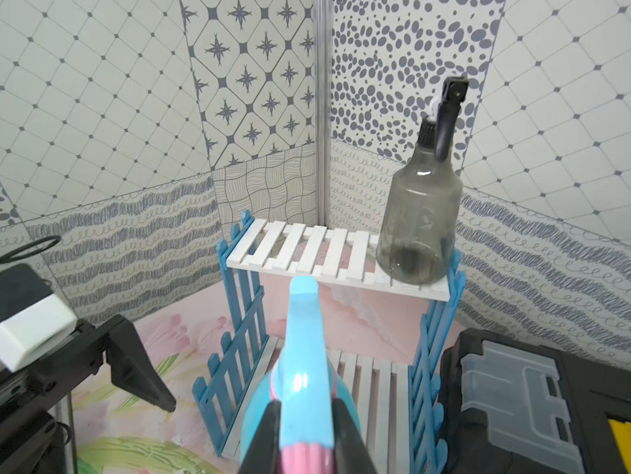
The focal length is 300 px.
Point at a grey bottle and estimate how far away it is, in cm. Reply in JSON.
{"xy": [418, 227], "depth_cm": 31.3}
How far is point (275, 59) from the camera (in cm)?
69.1
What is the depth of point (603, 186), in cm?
41.9
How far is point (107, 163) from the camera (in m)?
0.574
